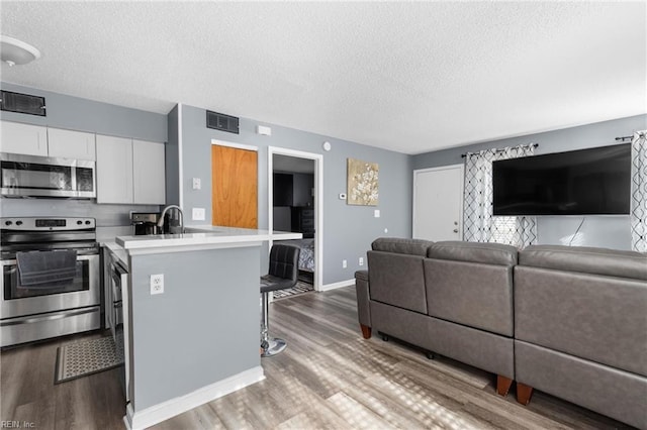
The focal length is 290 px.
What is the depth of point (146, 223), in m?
3.35
